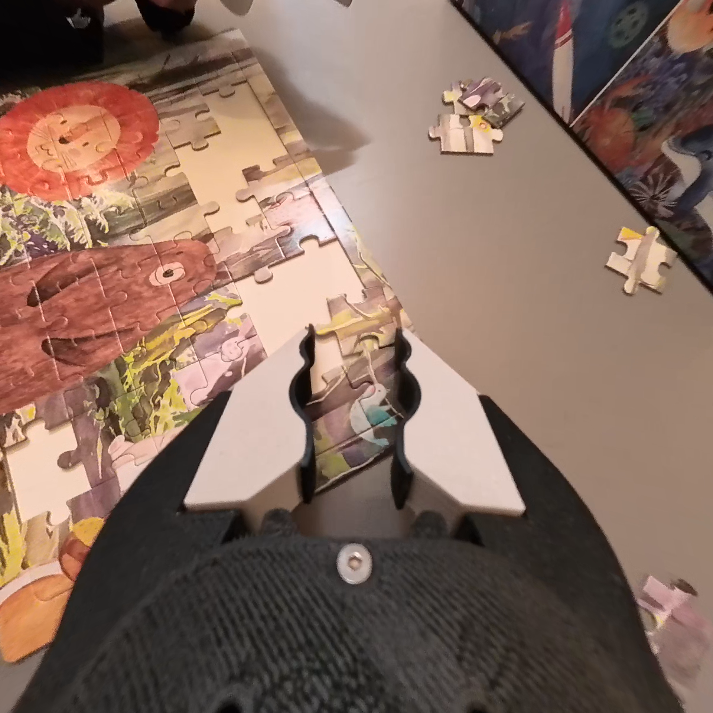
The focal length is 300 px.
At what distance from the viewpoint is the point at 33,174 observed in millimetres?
176

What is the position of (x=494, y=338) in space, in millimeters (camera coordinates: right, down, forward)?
(74, -10, 161)

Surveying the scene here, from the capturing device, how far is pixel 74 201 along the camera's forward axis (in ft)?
0.565

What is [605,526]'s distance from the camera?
139 millimetres

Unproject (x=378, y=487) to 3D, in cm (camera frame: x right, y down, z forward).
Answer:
(1.0, 6.1, 14.0)

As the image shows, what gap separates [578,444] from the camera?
0.486 feet

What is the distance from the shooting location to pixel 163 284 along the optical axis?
0.161 m

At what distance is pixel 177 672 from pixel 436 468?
0.054 metres

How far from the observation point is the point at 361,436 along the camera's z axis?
0.475ft

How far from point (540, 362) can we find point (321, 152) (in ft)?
0.591

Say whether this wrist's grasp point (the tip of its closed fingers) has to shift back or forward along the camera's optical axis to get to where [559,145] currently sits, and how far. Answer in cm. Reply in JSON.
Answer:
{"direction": "forward", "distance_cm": 4.5}

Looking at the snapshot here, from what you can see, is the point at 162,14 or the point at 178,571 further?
the point at 162,14

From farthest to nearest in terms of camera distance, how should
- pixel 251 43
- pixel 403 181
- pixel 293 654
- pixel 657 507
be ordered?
1. pixel 251 43
2. pixel 403 181
3. pixel 657 507
4. pixel 293 654

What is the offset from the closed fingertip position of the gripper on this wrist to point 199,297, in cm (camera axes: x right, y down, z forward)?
(-8.4, -1.7, 0.8)

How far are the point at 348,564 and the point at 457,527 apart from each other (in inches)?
1.07

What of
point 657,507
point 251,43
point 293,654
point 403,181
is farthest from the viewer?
point 251,43

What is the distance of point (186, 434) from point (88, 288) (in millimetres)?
139

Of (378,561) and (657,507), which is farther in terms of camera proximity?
(657,507)

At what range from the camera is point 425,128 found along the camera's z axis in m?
0.197

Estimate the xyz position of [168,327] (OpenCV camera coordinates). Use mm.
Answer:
(-97, -15, 155)

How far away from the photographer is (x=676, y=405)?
15.5 cm

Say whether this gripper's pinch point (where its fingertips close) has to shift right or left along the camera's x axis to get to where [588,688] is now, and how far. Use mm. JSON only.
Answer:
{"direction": "right", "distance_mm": 30}

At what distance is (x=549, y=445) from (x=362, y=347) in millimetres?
105

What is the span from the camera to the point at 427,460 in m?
0.072

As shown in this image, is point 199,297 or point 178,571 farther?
point 199,297

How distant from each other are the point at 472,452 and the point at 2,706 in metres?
0.201

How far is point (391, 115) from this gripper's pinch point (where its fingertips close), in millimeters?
155
